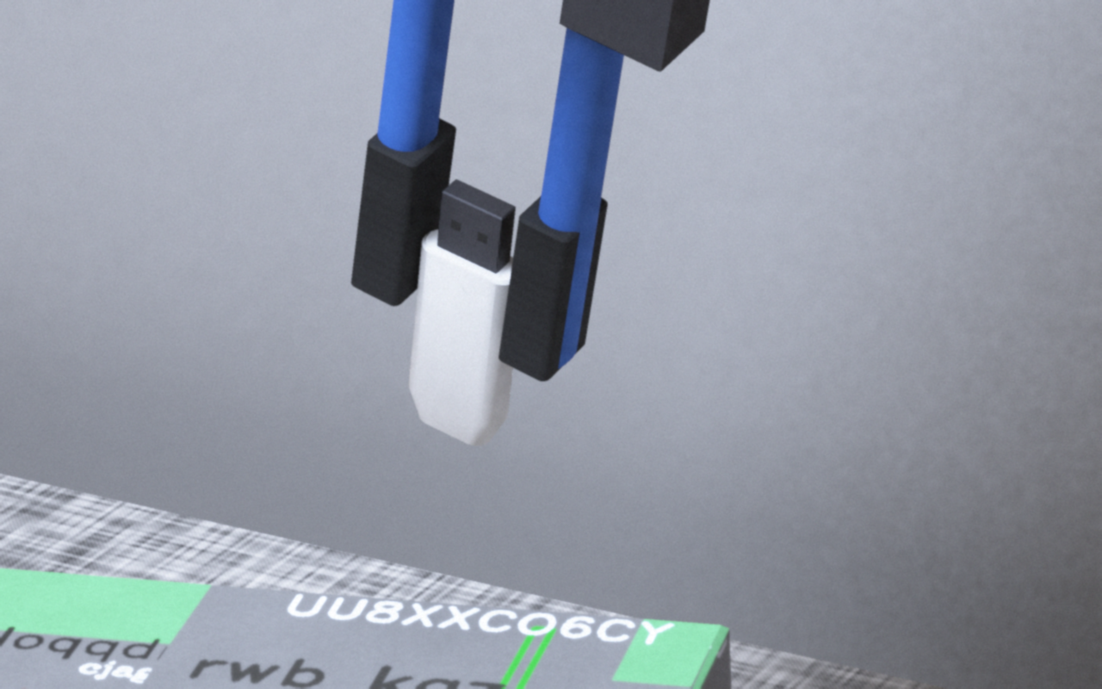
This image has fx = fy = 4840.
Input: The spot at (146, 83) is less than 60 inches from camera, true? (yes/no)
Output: yes
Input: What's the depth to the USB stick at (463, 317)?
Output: The z-distance from the camera to the USB stick at (463, 317) is 32.0 inches.
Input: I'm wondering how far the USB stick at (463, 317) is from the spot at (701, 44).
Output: The estimated distance from the USB stick at (463, 317) to the spot at (701, 44) is 9.6 inches.
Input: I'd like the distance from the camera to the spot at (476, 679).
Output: The spot at (476, 679) appears at a camera distance of 22.5 inches.
